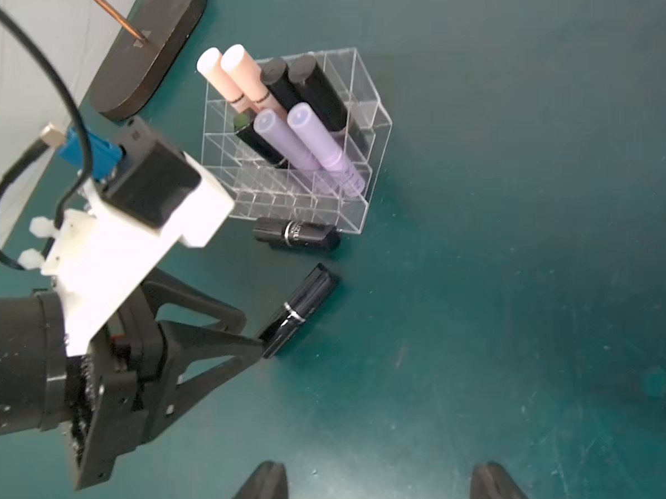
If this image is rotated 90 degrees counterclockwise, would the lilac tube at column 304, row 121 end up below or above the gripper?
Below.
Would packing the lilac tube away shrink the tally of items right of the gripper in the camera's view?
No.
